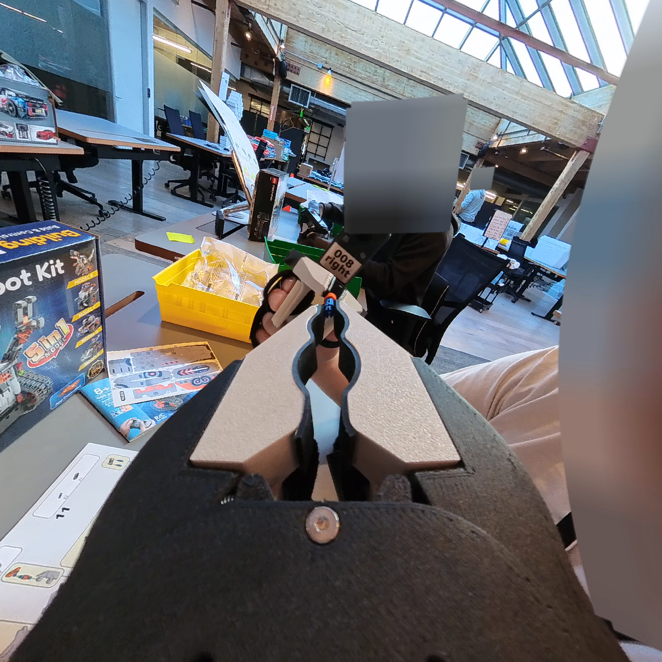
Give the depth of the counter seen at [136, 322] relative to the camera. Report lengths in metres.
0.567
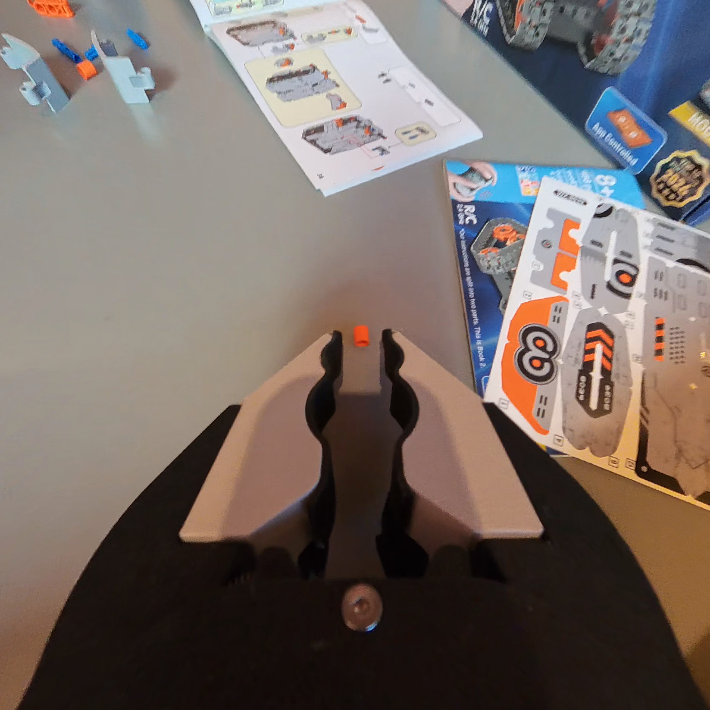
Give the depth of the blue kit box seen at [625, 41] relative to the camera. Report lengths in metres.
0.200
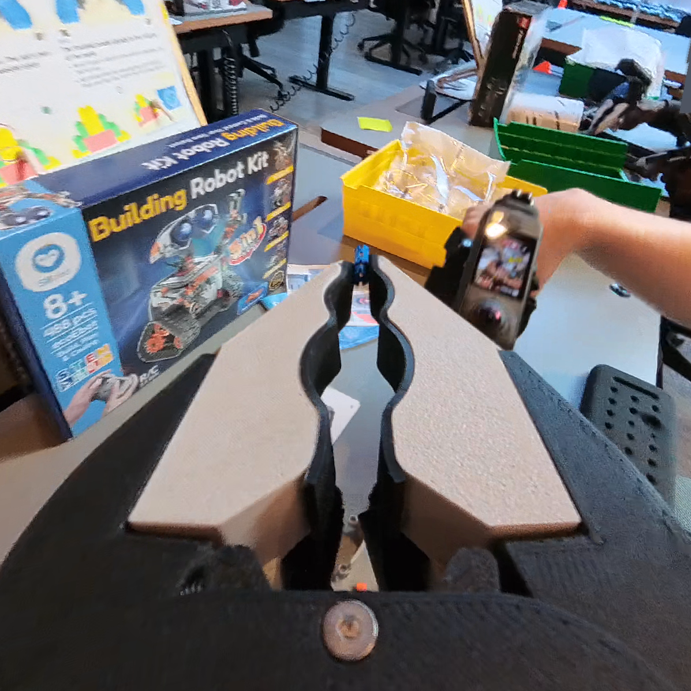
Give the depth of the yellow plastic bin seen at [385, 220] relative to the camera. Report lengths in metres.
0.693
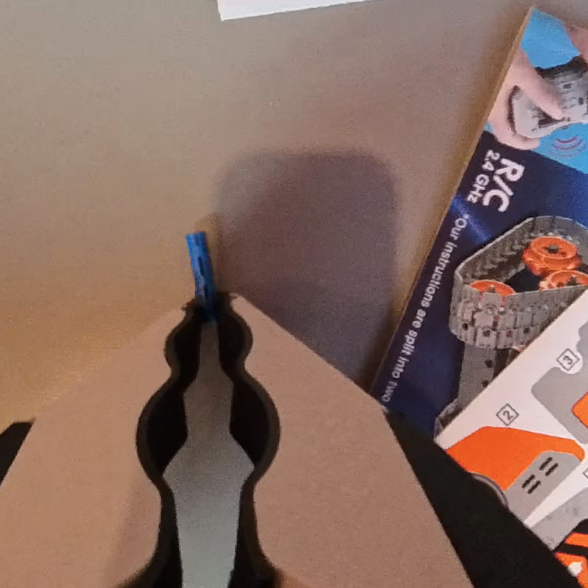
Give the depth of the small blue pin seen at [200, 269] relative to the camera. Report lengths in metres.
0.149
